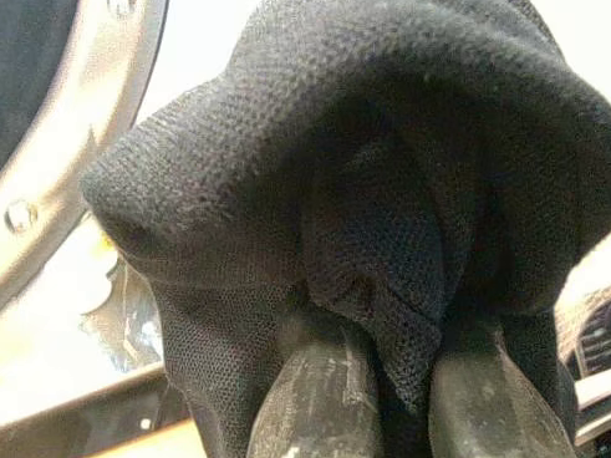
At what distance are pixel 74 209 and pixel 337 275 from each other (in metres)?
0.138

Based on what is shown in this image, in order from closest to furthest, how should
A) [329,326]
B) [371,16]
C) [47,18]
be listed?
1. [371,16]
2. [329,326]
3. [47,18]

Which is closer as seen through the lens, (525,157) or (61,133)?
(525,157)

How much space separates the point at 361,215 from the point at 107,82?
14.3 centimetres

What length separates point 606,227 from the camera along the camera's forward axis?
2.75 inches

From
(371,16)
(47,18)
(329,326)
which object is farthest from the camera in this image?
(47,18)

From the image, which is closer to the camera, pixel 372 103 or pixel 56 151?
pixel 372 103

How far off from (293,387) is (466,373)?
0.076ft

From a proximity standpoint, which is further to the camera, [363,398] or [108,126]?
[108,126]

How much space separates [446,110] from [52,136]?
0.151m

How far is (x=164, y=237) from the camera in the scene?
0.064 m

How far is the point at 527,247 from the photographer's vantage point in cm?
7.2

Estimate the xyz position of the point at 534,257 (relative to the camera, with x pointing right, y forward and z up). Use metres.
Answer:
(0.034, 0.072, -0.004)

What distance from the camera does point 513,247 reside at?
0.073 metres

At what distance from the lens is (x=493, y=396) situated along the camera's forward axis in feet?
0.197

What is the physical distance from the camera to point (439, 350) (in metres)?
0.070

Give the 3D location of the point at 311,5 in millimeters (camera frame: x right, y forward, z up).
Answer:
(1, 66, 29)

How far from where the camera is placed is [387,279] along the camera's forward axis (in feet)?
0.224

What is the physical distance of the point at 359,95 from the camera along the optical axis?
2.39 inches

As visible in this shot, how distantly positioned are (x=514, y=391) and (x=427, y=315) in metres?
0.015

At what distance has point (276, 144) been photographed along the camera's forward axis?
0.058 m

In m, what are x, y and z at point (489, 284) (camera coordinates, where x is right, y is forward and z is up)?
(0.030, 0.079, -0.009)
